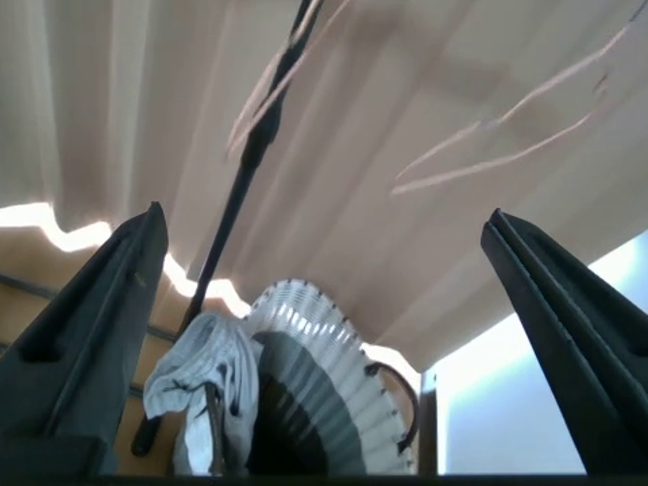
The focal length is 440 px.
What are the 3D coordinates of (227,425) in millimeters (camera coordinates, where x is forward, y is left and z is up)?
(579, 130, -247)

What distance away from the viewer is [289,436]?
0.938 meters

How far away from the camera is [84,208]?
3.493ft

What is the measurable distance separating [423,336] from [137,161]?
0.908 m

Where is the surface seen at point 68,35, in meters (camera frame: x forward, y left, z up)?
(0.716, 0.440, 0.357)

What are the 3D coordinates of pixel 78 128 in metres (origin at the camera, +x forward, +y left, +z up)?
(0.877, 0.513, 0.239)

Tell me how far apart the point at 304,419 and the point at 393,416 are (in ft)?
0.969

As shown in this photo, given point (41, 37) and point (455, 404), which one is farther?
point (455, 404)

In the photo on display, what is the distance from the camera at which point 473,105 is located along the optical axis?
2.576 feet

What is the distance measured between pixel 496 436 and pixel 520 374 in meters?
0.149

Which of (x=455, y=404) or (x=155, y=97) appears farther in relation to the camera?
(x=455, y=404)

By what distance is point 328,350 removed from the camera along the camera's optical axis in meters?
0.827

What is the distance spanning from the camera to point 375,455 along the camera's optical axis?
73.0 cm

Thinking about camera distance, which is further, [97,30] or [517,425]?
[517,425]

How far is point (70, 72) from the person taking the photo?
0.771m

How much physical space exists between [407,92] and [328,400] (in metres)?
0.593

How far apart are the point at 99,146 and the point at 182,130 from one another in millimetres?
212

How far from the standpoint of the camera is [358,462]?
2.542 ft

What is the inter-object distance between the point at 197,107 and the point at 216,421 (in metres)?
0.579

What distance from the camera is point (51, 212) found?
106.5 cm

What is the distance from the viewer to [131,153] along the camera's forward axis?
0.933 meters
